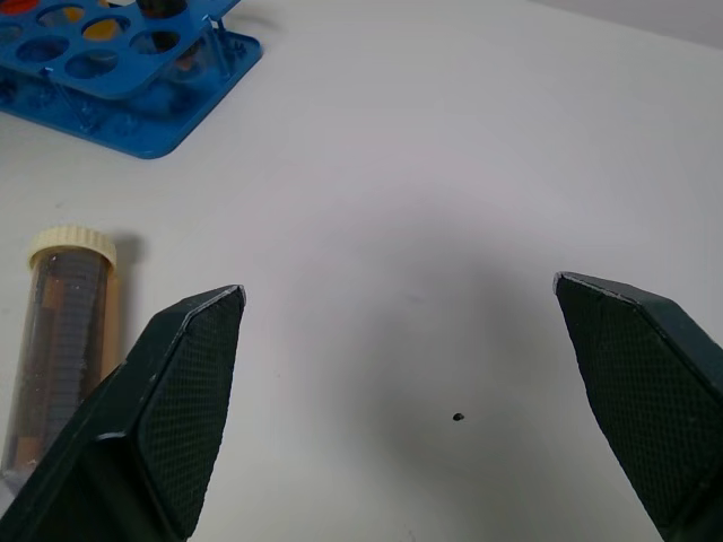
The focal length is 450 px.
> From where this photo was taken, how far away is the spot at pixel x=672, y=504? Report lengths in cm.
The spot at pixel x=672, y=504 sits about 6.5 centimetres away.
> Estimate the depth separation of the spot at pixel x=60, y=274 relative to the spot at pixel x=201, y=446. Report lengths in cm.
About 11.8 centimetres further away.
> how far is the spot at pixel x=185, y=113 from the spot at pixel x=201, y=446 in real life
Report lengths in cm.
Roughly 26.2 centimetres.
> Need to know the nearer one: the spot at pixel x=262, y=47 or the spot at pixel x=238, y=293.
The spot at pixel x=238, y=293 is the nearer one.
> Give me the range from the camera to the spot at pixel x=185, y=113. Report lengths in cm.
Close to 28.5 centimetres.
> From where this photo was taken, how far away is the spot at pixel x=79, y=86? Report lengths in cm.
Maybe 24.5 centimetres.
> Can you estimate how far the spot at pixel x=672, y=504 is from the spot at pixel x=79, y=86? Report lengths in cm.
The distance is about 30.1 centimetres.
